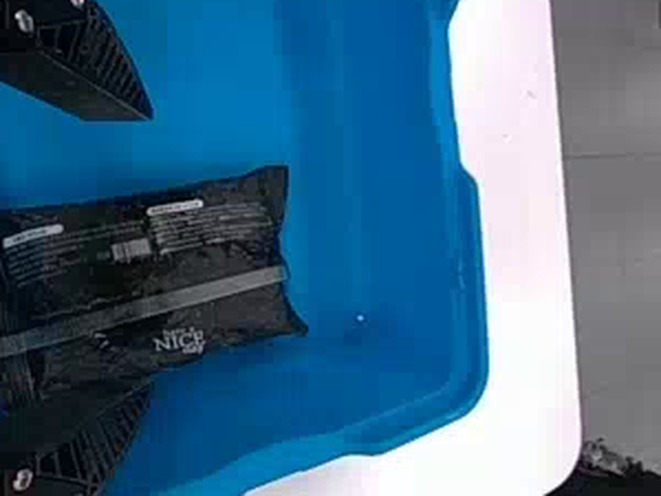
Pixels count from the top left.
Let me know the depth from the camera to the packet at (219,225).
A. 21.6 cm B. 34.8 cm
A
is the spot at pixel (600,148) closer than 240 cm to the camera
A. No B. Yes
B
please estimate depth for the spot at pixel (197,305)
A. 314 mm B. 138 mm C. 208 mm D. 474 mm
C
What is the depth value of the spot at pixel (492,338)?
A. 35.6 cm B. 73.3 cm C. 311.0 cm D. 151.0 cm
A
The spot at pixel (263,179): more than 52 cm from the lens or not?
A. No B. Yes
A
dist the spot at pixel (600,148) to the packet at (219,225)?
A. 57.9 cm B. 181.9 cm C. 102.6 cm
B
